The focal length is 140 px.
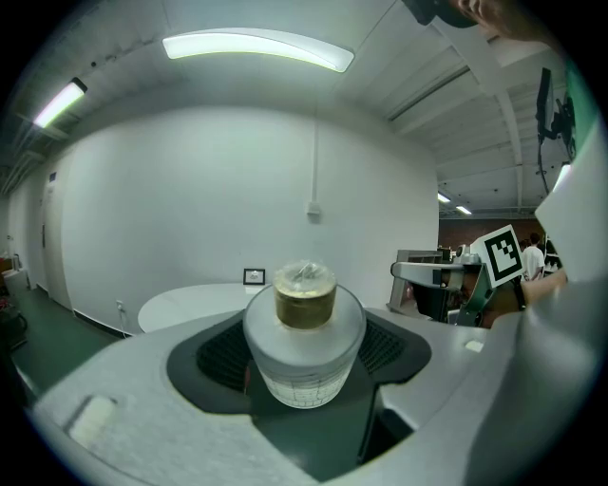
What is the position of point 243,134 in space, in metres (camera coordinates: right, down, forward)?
(-0.482, -0.851, 0.924)

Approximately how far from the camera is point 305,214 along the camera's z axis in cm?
110.8

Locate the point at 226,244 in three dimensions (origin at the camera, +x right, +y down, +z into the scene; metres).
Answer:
(-0.555, 0.019, 0.943)

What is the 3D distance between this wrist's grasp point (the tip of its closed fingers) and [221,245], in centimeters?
101.8

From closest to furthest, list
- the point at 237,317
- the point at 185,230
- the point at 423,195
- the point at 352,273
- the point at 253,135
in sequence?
the point at 237,317
the point at 185,230
the point at 253,135
the point at 352,273
the point at 423,195

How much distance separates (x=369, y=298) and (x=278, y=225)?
1151 millimetres

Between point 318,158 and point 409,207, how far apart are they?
4.152ft

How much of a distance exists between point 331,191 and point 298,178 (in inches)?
11.51

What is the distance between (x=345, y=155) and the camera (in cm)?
119.7

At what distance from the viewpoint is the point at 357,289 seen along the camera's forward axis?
1.296m

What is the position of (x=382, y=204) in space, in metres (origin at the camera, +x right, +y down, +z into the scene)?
(0.800, -0.386, 1.350)

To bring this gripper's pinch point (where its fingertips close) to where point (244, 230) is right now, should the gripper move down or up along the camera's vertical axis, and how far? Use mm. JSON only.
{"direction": "up", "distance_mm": 137}

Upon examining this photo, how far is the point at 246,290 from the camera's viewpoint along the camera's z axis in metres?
0.858

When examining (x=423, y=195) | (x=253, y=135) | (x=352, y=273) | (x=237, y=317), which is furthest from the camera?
(x=423, y=195)

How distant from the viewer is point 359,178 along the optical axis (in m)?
1.251

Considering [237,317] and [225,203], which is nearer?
[237,317]

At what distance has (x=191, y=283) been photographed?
869 mm

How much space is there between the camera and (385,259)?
1.391 m

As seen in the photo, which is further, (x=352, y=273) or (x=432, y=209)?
(x=432, y=209)

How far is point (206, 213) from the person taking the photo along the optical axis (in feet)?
2.917

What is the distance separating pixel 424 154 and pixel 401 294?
2.137 m

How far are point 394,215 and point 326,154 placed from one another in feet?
3.202

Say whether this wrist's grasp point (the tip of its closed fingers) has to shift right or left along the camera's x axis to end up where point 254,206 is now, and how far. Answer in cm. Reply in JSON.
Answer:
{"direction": "left", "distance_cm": 37.5}

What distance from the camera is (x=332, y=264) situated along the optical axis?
1.196 metres

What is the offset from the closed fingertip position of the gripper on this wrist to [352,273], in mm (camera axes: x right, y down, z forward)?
(436, 243, 1157)

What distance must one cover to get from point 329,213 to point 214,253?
0.940 metres

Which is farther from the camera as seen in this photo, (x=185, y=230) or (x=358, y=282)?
(x=358, y=282)
